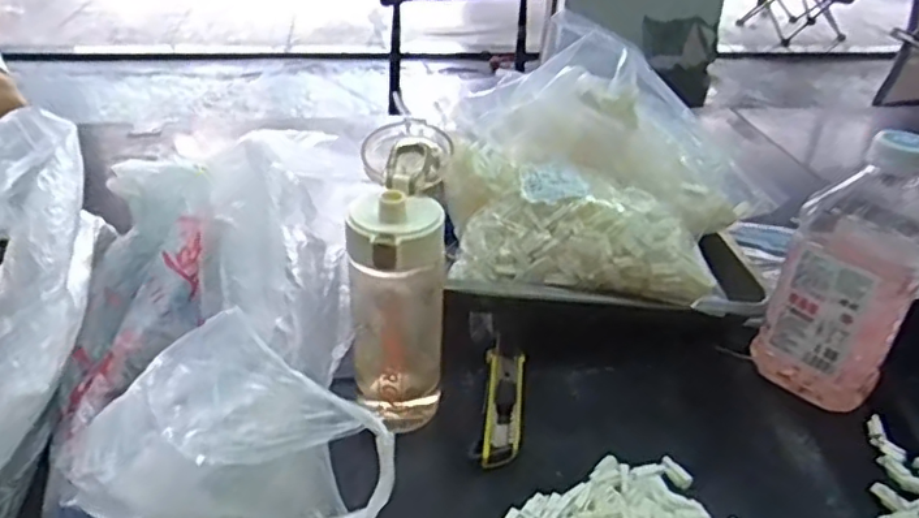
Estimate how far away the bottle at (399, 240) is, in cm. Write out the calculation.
Opposite edges: (403, 102), (386, 425)
Actual size across the line of sight ≈ 24.5 cm
Size in pixels = √((403 − 386)² + (425 − 102)²) = 323 px
Focal length ≈ 730 px
Distance from the camera = focal length × actual size ÷ size in pixels = 730 × 24.5 ÷ 323 = 55.4 cm
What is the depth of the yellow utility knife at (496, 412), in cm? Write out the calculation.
Opposite edges: (496, 348), (489, 468)
Actual size across the line of sight ≈ 9.5 cm
Size in pixels = √((496 − 489)² + (468 − 348)²) = 120 px
Distance from the camera = focal length × actual size ÷ size in pixels = 730 × 9.5 ÷ 120 = 57.8 cm
